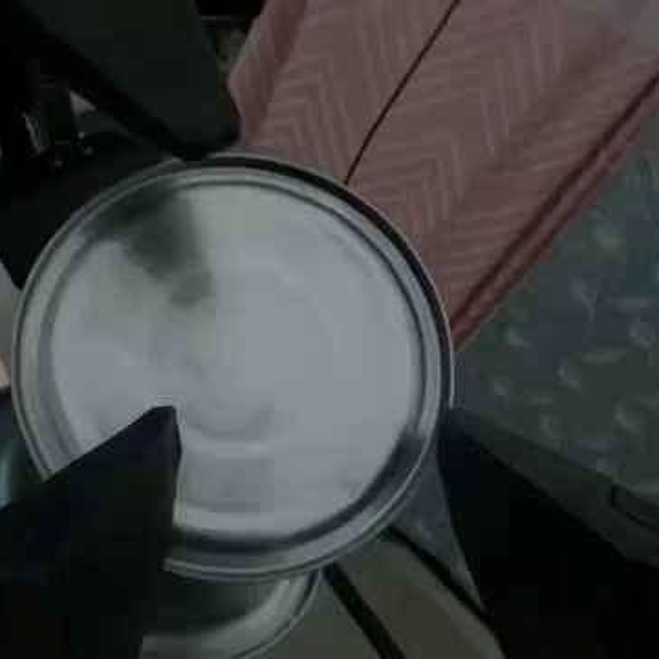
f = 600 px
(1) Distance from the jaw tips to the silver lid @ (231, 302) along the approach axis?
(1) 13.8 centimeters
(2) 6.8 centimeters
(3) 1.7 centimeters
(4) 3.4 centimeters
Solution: 3
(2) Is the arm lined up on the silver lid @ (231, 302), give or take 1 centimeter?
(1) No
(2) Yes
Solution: 1
